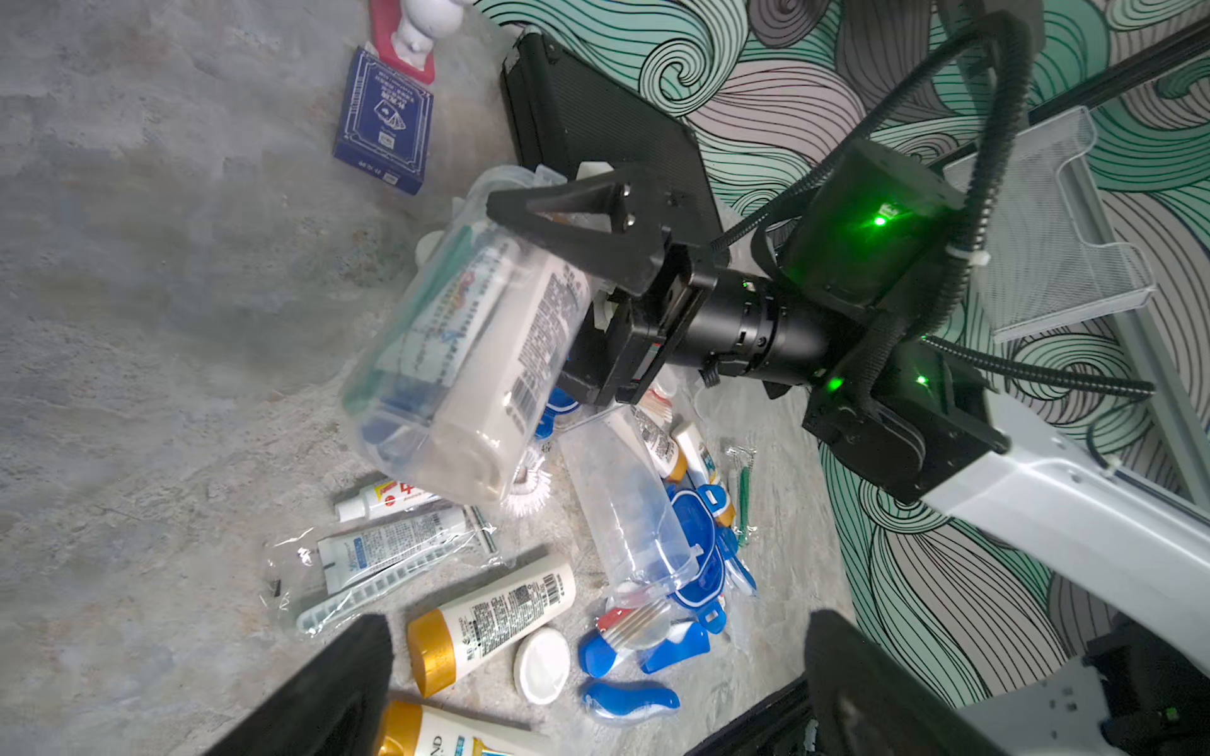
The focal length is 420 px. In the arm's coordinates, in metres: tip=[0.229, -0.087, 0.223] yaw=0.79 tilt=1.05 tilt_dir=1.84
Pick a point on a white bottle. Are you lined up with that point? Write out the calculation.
White bottle: at (485, 620)
Where the gripper would land if it went straight down: (352, 593)
Error right in the image ≈ 0.080 m
Error up in the image ≈ -0.018 m
Image right, in the arm's axes = (cos(yaw), sin(yaw)) = (cos(0.79), sin(0.79)) = (0.704, 0.710)
Image up, in the arm's axes = (-sin(yaw), cos(yaw)) = (-0.710, 0.704)
Move = error right * image right + error up * image up = 0.080 * (0.704, 0.710) + (-0.018) * (-0.710, 0.704) = (0.069, 0.044) m
Goal = tip + move = (0.229, -0.087) + (0.069, 0.044) = (0.298, -0.043) m
Distance to move = sqrt(0.069^2 + 0.044^2) = 0.082 m
Lined up (within 0.02 m)? 0.082 >= 0.02, so no
